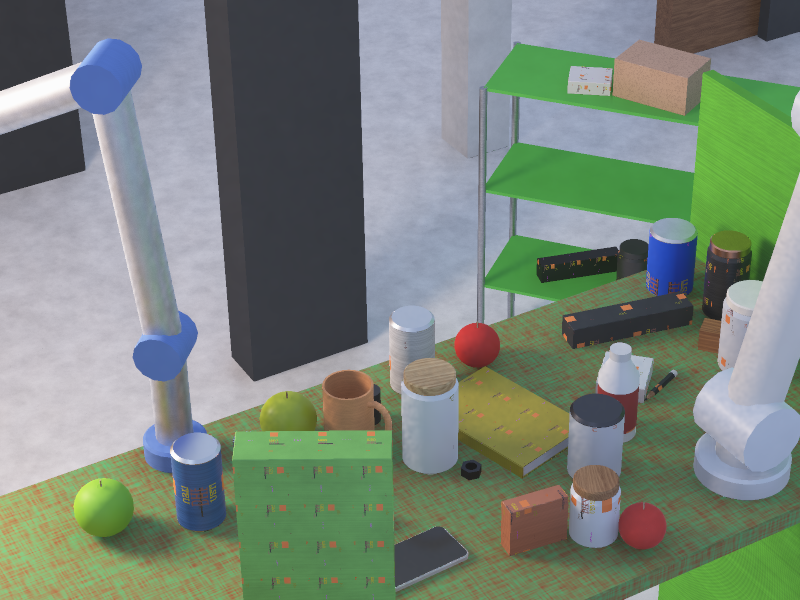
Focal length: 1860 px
Input: How far does the camera sit from the spot at (18, 3)? Use centimeters.
Output: 479 cm
Input: So how far away from us is the jar at (724, 269) in this picture? Use centimeters.
Output: 281 cm
Input: Compute the norm of the vector from the jar at (724, 269) to the can at (198, 481). Use centimeters.
Output: 89 cm
Input: what is distance of the can at (198, 481) to the camera
Use centimeters.
Output: 243 cm
Input: How far is the spot at (288, 318) to the box at (534, 520)? Use centimeters.
Output: 191 cm
Input: I'd like to know the distance between the spot at (169, 389) and the spot at (452, 541). Use centimeters.
Output: 44 cm
Input: Depth to the spot at (452, 541), please. Use centimeters.
Output: 244 cm
